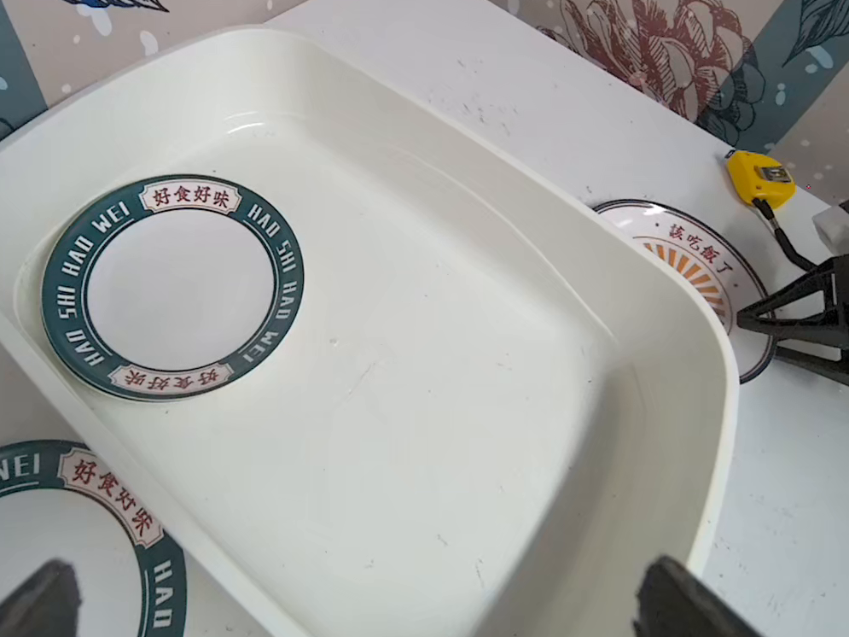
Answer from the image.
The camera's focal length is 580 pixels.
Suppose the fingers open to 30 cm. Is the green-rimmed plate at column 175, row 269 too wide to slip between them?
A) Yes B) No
B) No
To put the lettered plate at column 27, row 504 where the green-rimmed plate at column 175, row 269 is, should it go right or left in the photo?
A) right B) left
A) right
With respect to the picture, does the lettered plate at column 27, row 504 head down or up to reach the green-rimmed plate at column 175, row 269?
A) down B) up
B) up
